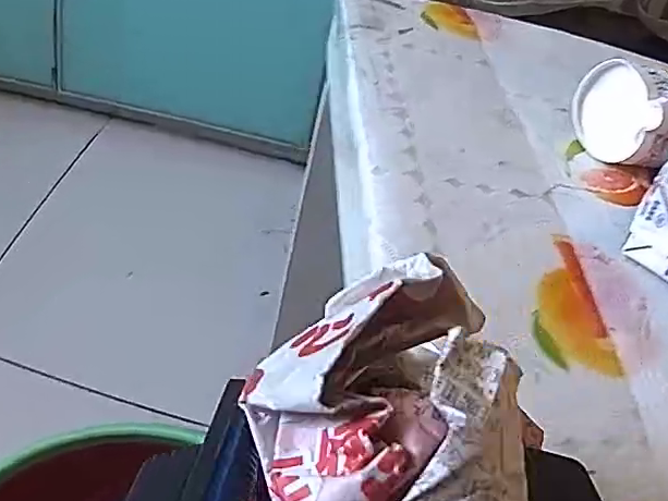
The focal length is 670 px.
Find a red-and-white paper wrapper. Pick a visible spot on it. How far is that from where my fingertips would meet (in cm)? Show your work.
Where the fingertips would meet: at (361, 411), depth ≈ 13.1 cm
Red-and-white paper wrapper: at (393, 435), depth ≈ 8.4 cm
Forward = object depth − fingertip depth = 8.4 − 13.1 = -4.7 cm
Right of the fingertips ≈ 0.4 cm
Down from the fingertips ≈ -0.9 cm
Distance = √(forward² + right² + down²) = √((-4.7)² + 0.4² + (-0.9)²) = 4.8 cm
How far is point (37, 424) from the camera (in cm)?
61.4
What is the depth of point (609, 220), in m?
0.283
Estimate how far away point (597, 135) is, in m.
0.320
